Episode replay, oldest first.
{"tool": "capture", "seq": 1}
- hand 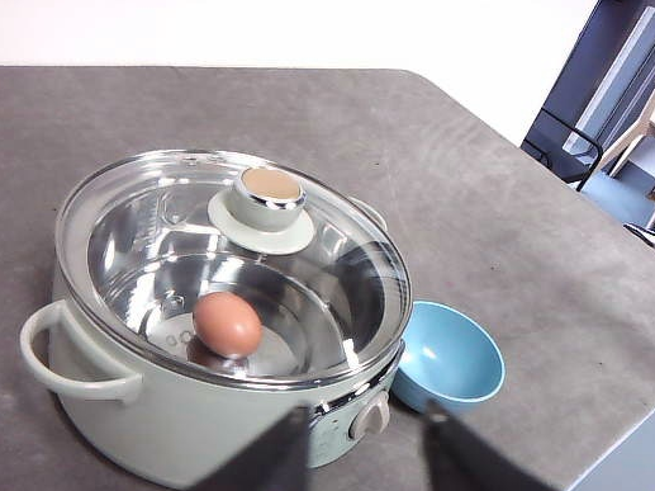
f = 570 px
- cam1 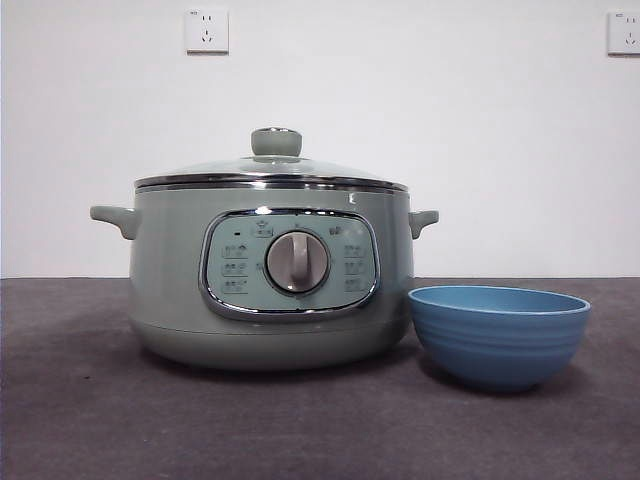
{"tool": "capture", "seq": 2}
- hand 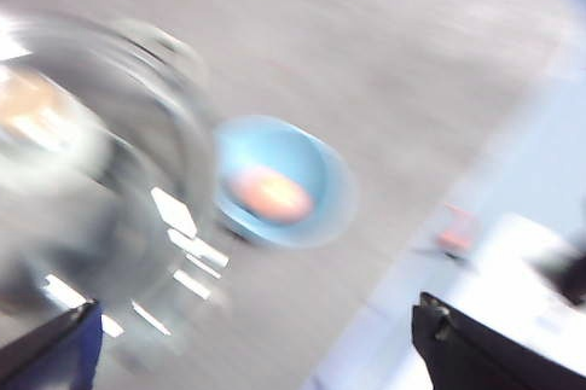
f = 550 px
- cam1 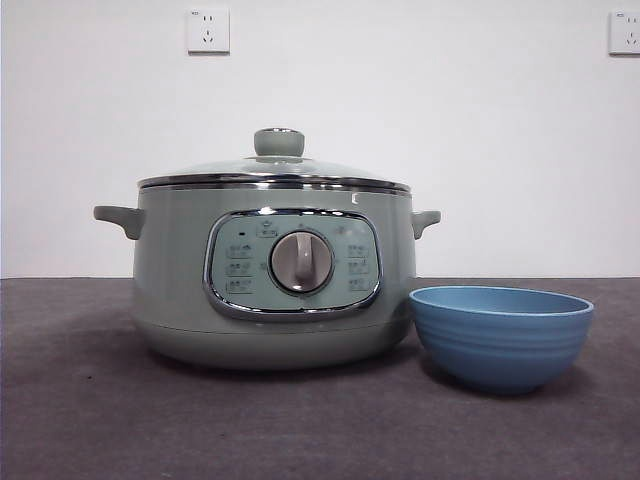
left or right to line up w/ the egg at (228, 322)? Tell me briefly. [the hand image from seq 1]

I'd say left.

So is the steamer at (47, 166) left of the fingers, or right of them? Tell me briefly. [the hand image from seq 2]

Left, no doubt.

